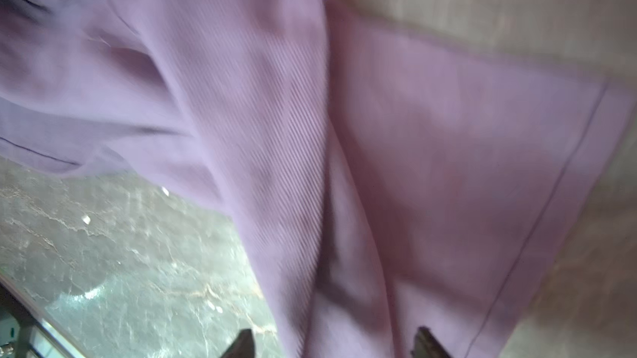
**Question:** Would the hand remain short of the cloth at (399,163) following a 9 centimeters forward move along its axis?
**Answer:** no

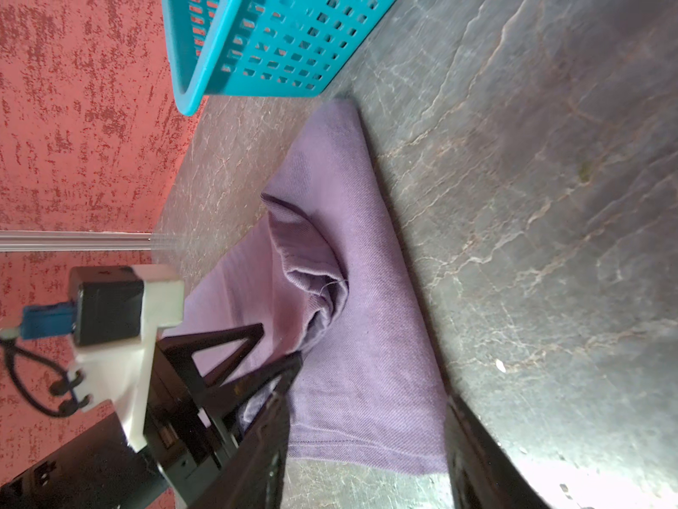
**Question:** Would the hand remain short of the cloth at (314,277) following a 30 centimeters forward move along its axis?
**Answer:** no

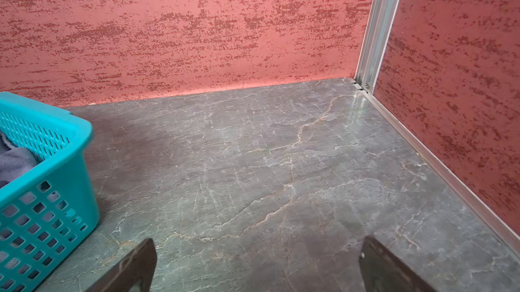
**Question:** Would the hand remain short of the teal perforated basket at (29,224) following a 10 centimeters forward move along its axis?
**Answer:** no

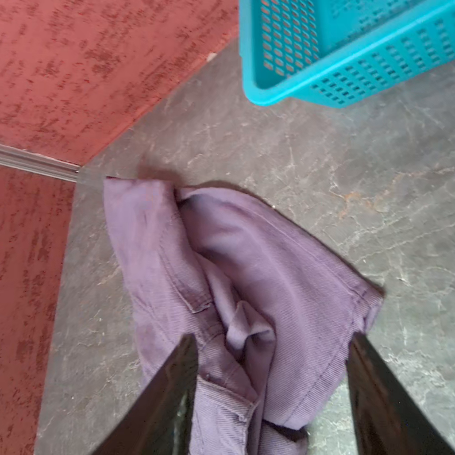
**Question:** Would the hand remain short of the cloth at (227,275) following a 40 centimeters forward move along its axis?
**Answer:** no

